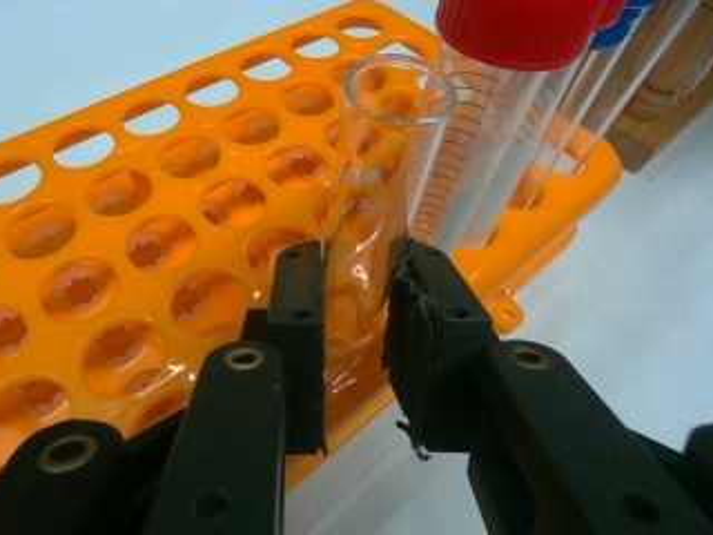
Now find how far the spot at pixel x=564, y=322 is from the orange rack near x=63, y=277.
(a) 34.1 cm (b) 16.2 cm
(b) 16.2 cm
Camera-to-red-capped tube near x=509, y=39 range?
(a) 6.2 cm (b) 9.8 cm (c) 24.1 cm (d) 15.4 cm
(a) 6.2 cm
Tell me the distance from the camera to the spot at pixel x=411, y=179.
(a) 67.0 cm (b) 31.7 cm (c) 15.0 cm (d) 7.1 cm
(d) 7.1 cm
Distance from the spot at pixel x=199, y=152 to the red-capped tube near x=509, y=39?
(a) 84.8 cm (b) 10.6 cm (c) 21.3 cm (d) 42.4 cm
(b) 10.6 cm
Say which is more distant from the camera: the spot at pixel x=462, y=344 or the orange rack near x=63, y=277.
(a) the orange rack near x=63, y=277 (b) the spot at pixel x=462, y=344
(a) the orange rack near x=63, y=277
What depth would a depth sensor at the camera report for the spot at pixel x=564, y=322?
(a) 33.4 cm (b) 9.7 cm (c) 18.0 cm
(c) 18.0 cm
